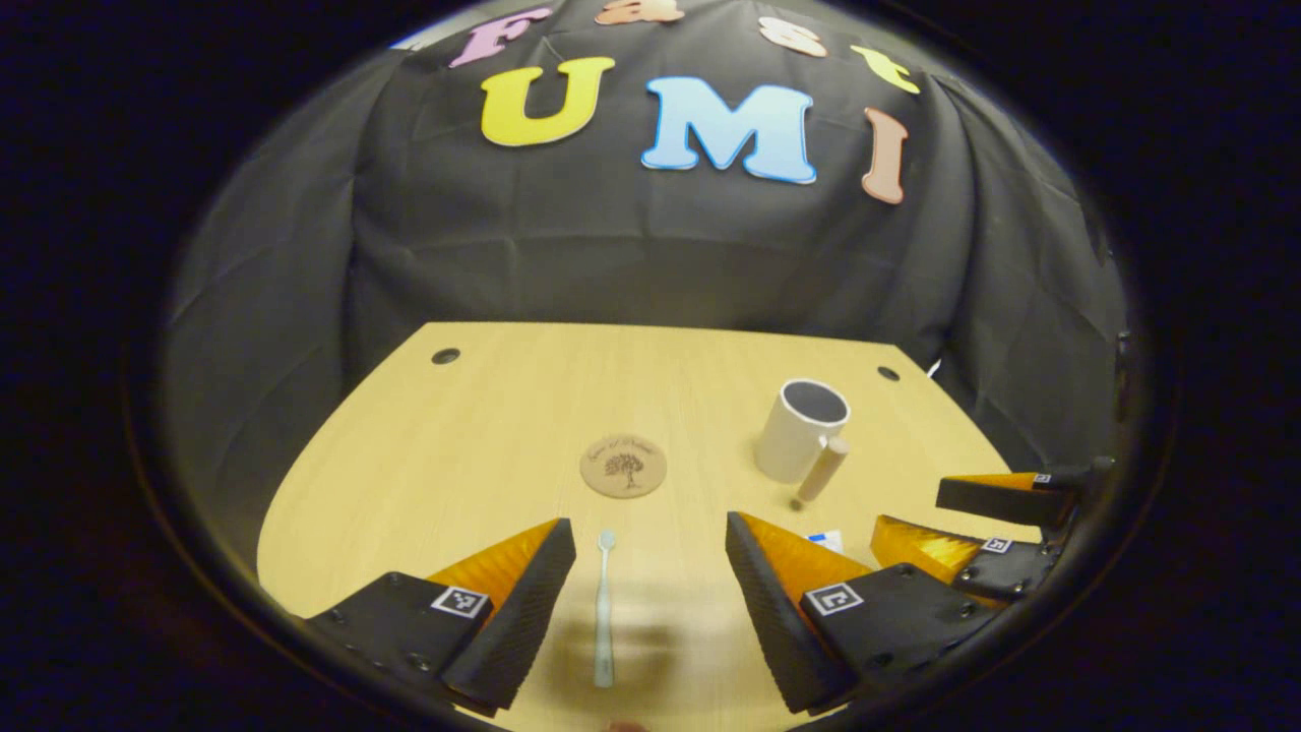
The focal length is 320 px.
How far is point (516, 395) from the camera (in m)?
0.433
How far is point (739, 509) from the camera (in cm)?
30.2
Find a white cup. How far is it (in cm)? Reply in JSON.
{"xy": [784, 443], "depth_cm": 31.5}
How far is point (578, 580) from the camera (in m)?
0.221
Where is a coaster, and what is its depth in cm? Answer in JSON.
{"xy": [621, 464], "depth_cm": 34.2}
